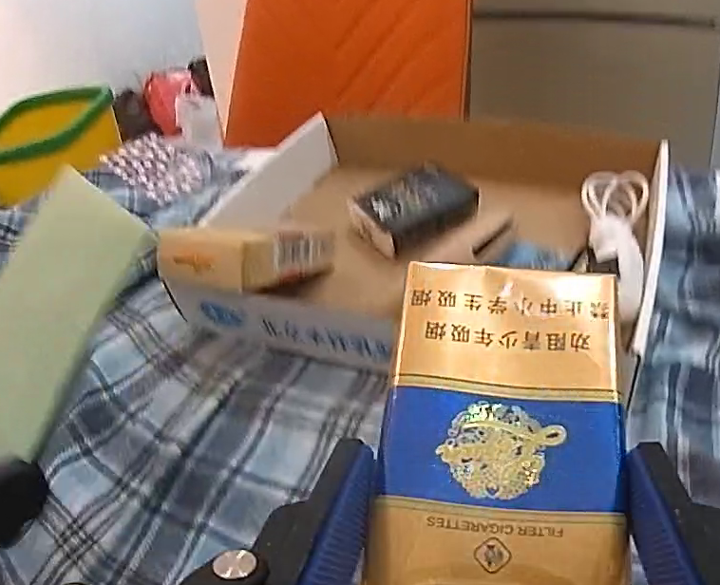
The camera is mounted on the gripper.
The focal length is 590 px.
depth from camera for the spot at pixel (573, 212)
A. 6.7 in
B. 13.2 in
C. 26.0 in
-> B
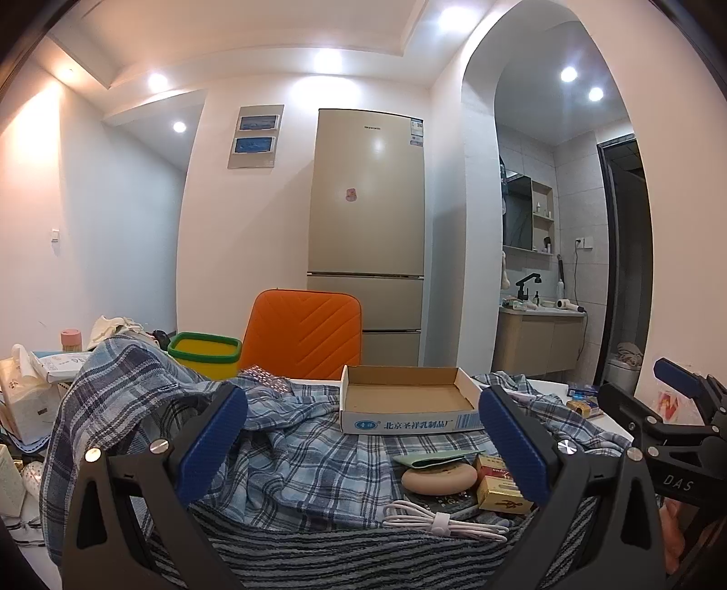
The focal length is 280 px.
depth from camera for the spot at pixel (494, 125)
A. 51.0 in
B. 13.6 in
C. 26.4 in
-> A
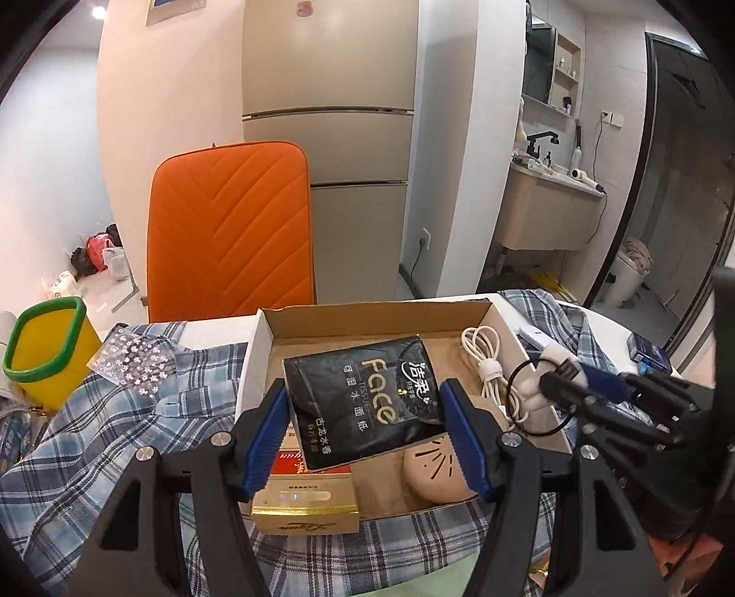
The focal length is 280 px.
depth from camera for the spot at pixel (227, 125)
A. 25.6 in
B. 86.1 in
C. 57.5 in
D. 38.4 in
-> D
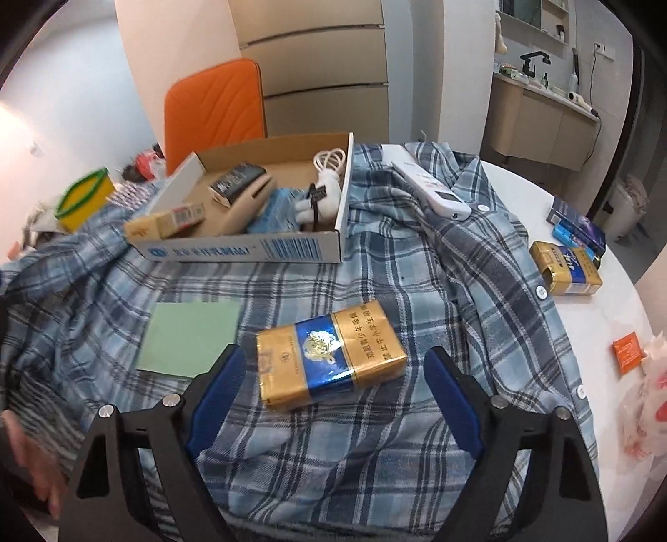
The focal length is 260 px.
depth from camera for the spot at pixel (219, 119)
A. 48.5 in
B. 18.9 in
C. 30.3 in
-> B
